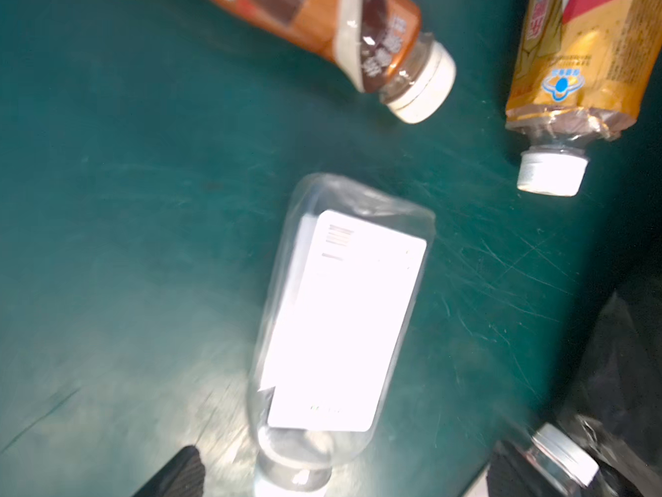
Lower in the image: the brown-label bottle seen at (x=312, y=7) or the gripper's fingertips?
In the image, the gripper's fingertips appear lower than the brown-label bottle seen at (x=312, y=7).
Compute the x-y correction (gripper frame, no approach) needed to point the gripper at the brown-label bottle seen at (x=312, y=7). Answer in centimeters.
You'd move 0.9 cm to the left and 11.0 cm up.
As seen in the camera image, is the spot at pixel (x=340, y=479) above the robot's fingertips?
Nope.
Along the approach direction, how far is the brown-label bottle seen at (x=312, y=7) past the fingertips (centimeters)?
7.7 cm in the pointing direction.
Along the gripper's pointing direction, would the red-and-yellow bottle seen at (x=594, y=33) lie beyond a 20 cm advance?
nope
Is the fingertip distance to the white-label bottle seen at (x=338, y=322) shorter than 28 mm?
nope
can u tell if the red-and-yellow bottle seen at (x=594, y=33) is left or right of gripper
Right, that's it.
